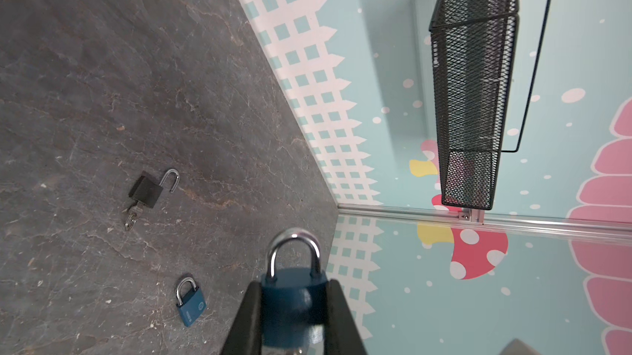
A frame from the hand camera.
The distance from the smaller blue padlock located at <192, 305> to the silver shackle located at <296, 235> is 36.0 centimetres.
Measured along its longest side, the smaller blue padlock located at <192, 305> is about 5.9 centimetres.
Between the silver shackle located at <296, 235> and the smaller blue padlock located at <192, 305>, the one that comes first in depth is the silver shackle.
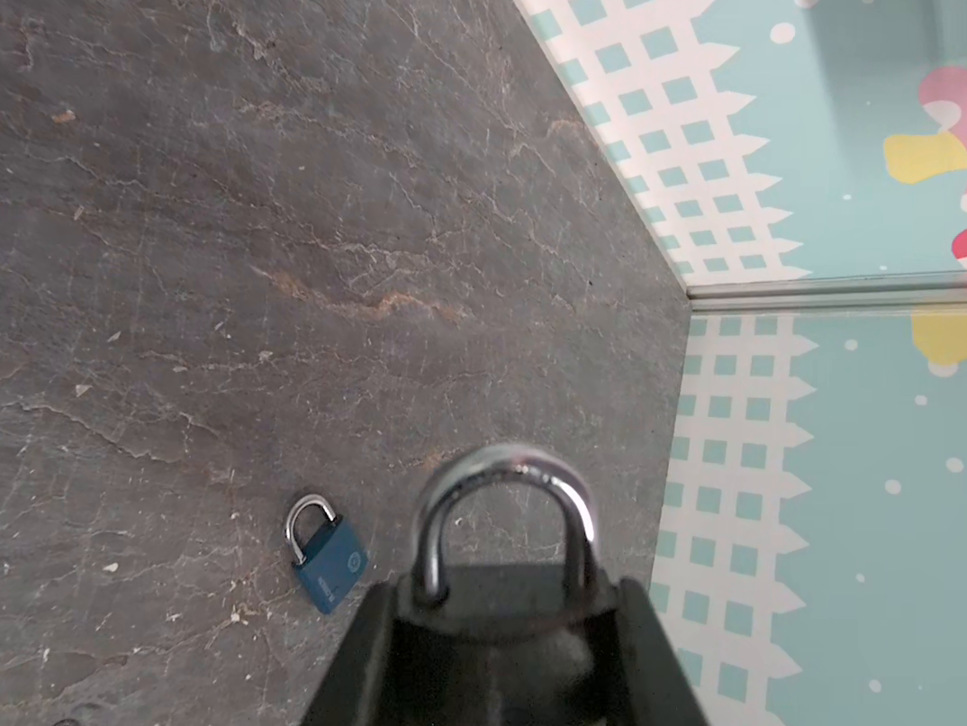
The distance from the dark padlock located at <504, 634> to the silver shackle located at <528, 465> is 2.2 centimetres.
Measured along its longest side, the blue padlock located at <330, 558> is about 5.8 centimetres.
Between the silver shackle located at <528, 465> and the blue padlock located at <330, 558>, the one that comes first in depth is the silver shackle.
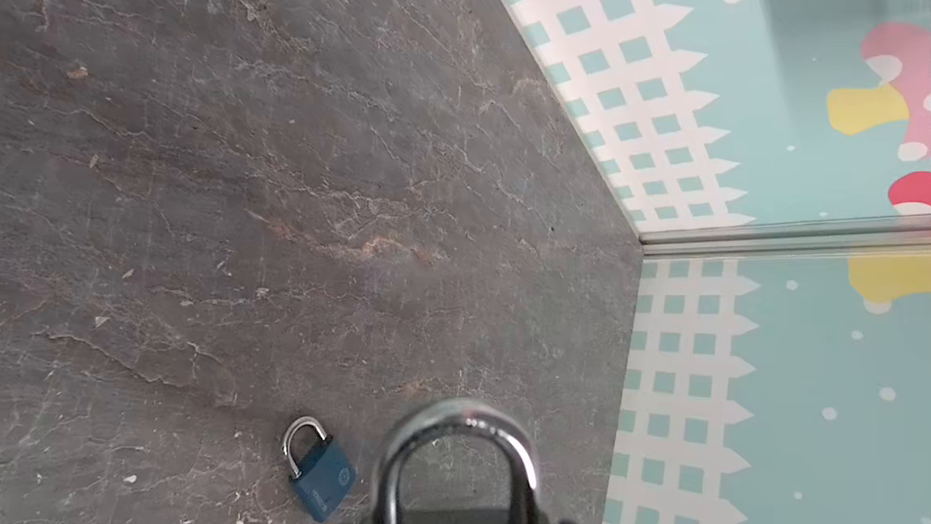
The distance from the blue padlock located at <326, 476> to the silver shackle located at <433, 418> is 29.5 centimetres.
Between the silver shackle located at <433, 418> and the blue padlock located at <326, 476>, the one that comes first in depth is the silver shackle.
